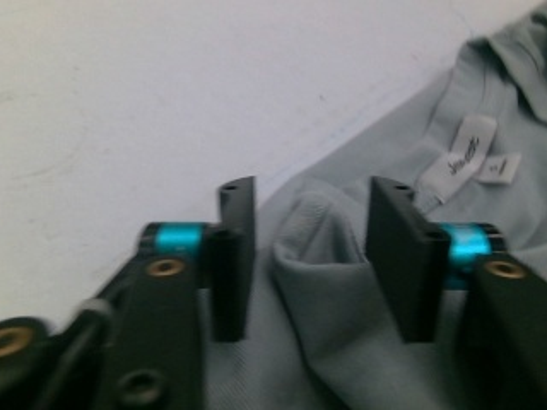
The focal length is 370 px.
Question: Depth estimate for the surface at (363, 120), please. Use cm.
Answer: 18.4

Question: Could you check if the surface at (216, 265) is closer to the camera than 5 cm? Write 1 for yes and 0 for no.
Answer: 0

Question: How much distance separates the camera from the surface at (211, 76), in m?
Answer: 0.196

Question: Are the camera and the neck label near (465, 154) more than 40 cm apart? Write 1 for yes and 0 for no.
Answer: 0

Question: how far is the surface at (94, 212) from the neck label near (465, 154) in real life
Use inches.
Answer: 6.2

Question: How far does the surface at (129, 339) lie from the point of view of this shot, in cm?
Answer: 5.5

